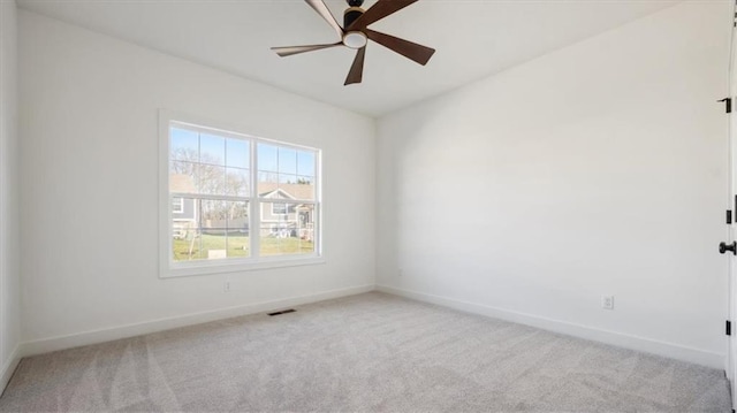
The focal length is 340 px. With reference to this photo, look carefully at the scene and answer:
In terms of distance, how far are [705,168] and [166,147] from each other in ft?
16.0

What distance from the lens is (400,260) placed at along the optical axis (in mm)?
5191

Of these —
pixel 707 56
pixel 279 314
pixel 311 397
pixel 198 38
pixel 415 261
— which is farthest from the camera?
pixel 415 261

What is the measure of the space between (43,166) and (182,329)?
195cm

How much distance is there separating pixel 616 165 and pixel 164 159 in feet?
14.6

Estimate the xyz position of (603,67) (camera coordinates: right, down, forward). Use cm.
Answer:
(220, -130, 316)

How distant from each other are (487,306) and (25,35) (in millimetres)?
5210

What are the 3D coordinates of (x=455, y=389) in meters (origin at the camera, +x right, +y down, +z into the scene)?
(0.59, 1.24, 2.29)

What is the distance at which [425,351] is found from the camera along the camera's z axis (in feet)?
9.62

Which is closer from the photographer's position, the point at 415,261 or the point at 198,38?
the point at 198,38

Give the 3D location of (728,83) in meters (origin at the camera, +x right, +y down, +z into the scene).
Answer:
(2.69, -0.92, 2.53)

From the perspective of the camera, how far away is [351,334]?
11.1 ft

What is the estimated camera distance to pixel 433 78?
4.17 metres

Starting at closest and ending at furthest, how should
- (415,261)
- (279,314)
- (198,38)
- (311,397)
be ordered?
1. (311,397)
2. (198,38)
3. (279,314)
4. (415,261)

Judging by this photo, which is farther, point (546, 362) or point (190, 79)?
point (190, 79)

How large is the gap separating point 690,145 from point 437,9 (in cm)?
233

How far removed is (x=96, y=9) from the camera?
2865mm

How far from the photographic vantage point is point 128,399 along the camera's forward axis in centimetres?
215

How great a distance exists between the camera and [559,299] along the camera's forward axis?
3422 millimetres

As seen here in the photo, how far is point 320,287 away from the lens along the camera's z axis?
489 centimetres

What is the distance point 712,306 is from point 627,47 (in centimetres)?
226

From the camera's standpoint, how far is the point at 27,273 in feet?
9.30

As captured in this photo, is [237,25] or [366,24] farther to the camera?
[237,25]
